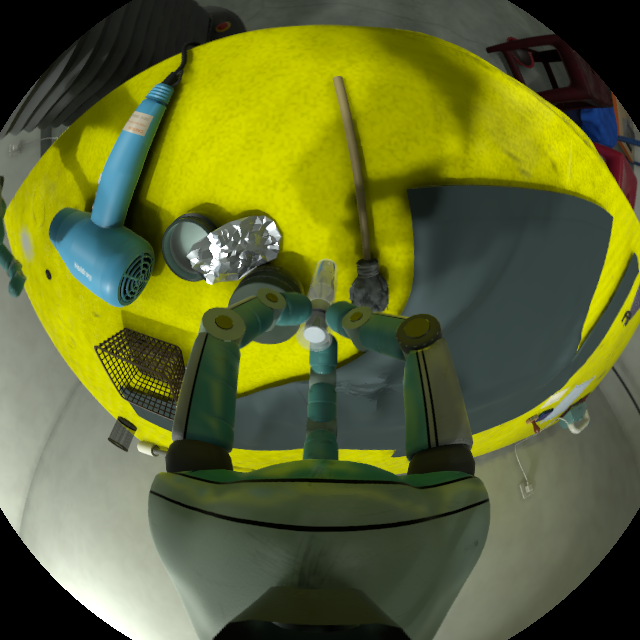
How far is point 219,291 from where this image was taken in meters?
0.216

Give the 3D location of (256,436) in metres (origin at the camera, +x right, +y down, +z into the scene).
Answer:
(-0.120, 0.220, 0.371)

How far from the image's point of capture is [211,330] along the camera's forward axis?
0.237 ft

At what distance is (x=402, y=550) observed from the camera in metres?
0.016

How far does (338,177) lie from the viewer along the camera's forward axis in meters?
0.152

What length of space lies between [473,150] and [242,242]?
8.73 inches

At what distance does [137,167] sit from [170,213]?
0.059 meters

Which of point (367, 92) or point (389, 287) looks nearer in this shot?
point (367, 92)

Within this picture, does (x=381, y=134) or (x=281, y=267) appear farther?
(x=281, y=267)

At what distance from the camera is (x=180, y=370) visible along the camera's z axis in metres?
0.269

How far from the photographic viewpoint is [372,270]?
0.592ft

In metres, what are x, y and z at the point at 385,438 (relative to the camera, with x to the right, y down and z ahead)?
(0.131, 0.238, 0.392)

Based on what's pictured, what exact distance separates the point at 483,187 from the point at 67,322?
0.683m

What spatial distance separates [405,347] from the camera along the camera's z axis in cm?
7.6

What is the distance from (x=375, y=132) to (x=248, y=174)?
10.7cm

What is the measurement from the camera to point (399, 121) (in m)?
0.119

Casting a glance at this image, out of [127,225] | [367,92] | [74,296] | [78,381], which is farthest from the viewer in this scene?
[78,381]

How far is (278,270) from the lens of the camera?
7.47 inches

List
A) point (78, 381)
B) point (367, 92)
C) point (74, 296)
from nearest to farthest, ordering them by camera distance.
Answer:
point (367, 92)
point (74, 296)
point (78, 381)

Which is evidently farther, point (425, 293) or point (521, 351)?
point (521, 351)

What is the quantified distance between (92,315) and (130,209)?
229 millimetres

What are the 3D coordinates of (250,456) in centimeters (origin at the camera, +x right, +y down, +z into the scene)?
(-19.5, 38.3, 52.6)

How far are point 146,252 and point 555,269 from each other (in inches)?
18.15
